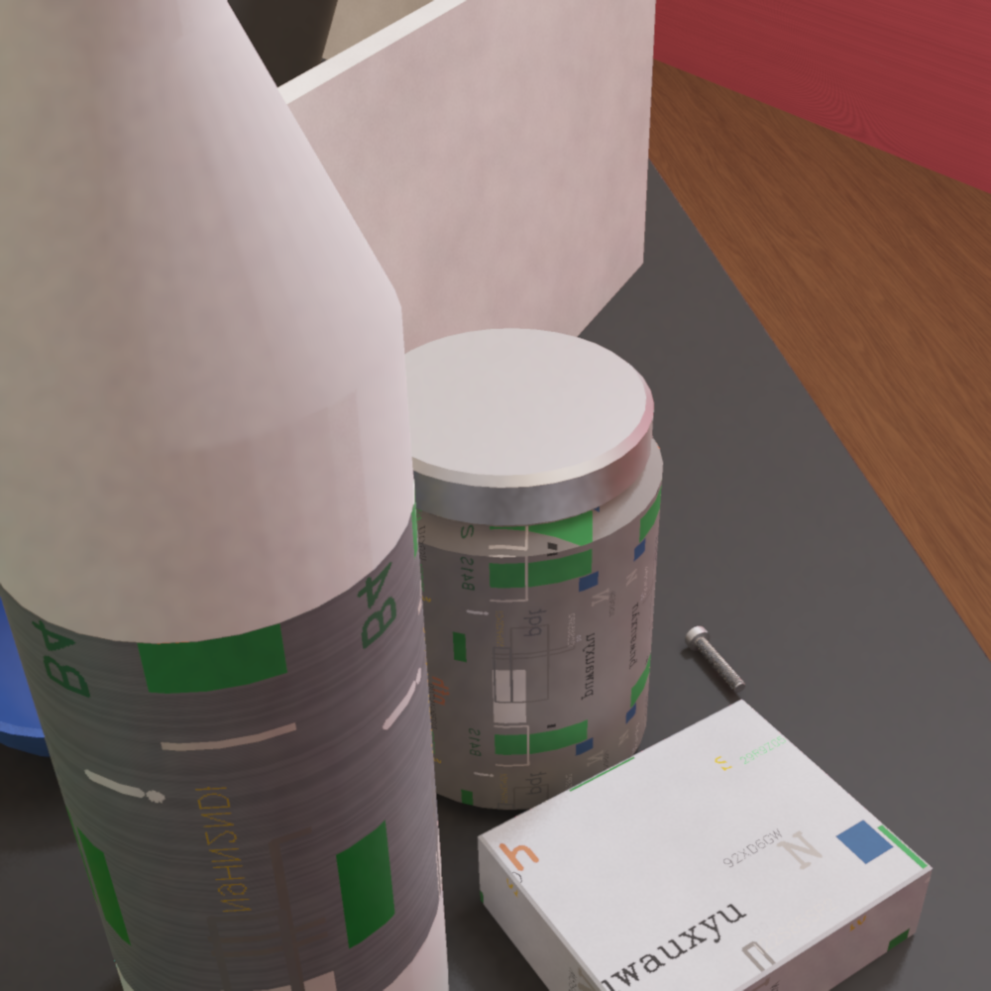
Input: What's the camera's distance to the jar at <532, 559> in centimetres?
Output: Roughly 31.7 cm.
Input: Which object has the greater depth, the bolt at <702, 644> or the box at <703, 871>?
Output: The bolt is the more distant one.
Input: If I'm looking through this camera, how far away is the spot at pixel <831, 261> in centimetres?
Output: About 269.0 cm.
